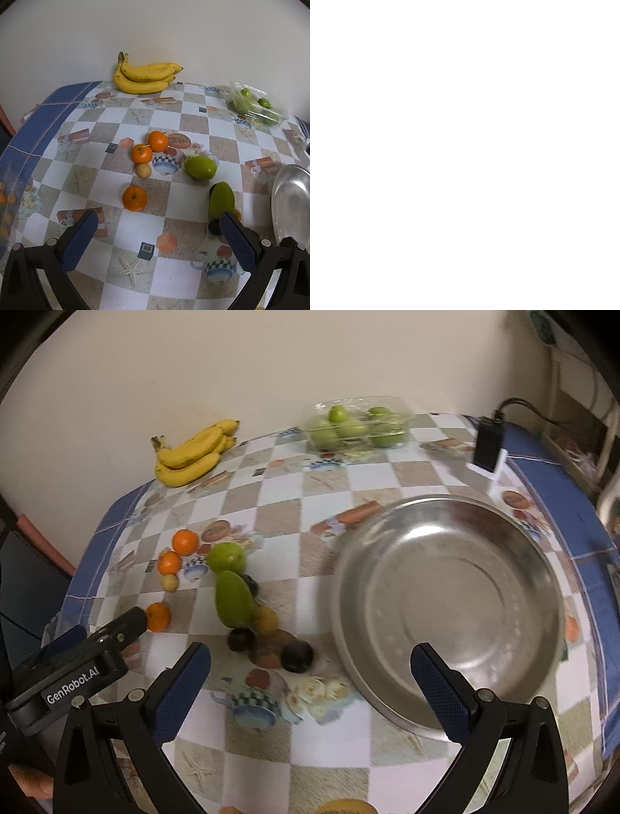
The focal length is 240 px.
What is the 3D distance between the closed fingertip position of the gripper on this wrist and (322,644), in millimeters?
85

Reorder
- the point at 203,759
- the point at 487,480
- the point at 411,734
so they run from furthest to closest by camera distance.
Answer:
the point at 487,480 > the point at 203,759 > the point at 411,734

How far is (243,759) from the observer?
0.166 metres

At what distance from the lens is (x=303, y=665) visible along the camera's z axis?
0.605 ft

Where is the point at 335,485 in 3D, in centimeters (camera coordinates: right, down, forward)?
(3.7, -12.5, 30.9)

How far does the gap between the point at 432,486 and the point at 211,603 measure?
32.1cm

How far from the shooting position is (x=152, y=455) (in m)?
0.482

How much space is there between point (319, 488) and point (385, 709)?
0.276 m

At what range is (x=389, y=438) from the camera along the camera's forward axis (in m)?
0.314

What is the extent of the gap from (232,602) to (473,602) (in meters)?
0.227

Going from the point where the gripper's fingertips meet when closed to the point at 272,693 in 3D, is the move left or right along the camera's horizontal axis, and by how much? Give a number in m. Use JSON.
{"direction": "left", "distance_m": 0.034}

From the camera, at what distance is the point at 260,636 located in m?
0.229

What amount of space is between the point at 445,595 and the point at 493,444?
0.674 ft

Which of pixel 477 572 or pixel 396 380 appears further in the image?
pixel 396 380

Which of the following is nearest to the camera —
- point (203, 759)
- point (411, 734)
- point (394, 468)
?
point (411, 734)

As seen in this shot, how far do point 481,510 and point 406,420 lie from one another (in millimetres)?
183

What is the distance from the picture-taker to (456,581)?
0.204 meters

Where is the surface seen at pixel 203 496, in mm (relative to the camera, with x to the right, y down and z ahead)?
(-190, -143, 383)

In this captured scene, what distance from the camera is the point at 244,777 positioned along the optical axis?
0.511 ft

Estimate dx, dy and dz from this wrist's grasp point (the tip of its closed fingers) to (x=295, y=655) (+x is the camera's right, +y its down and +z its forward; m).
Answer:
(-0.012, 0.029, 0.058)

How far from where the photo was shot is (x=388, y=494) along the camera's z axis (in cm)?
28.1

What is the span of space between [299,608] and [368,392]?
45.4cm

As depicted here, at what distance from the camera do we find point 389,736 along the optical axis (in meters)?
0.153

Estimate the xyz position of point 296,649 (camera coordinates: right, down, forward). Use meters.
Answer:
(-0.010, 0.061, 0.192)

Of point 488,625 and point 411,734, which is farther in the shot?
point 488,625

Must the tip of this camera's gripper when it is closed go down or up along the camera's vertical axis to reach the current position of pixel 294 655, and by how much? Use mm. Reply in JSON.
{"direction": "down", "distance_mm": 29}

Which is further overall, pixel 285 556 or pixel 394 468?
pixel 394 468
